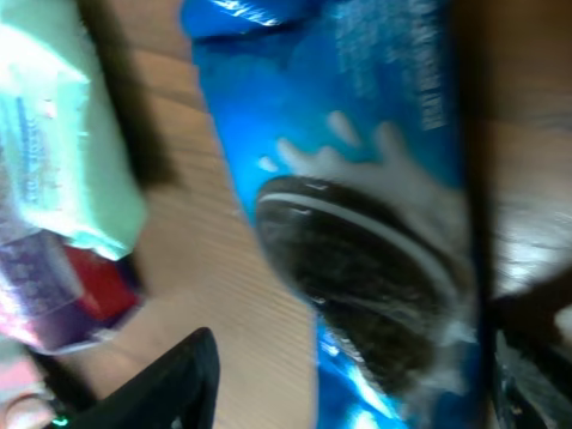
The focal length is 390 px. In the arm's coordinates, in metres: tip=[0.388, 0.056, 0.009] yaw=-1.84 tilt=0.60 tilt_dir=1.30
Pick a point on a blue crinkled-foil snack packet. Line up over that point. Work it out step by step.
Blue crinkled-foil snack packet: pixel (324, 68)
Spot straight below the gripper: (384, 306)
Error right in the picture ≈ -0.003 m
Error up in the picture ≈ 0.064 m
Picture right, in the arm's axes = (cos(yaw), sin(yaw)) = (cos(-1.84), sin(-1.84)) = (-0.266, -0.964)
Picture up, in the arm's axes = (-sin(yaw), cos(yaw)) = (0.964, -0.266)
Move = error right * picture right + error up * picture up = -0.003 * (-0.266, -0.964) + 0.064 * (0.964, -0.266) = (0.062, -0.014) m
Target = tip + move = (0.388, 0.056) + (0.062, -0.014) = (0.450, 0.042) m
Length of the move = sqrt(0.062^2 + (-0.014)^2) = 0.064 m
Lined up before the move (within 0.02 m)? 0.064 >= 0.02, so no
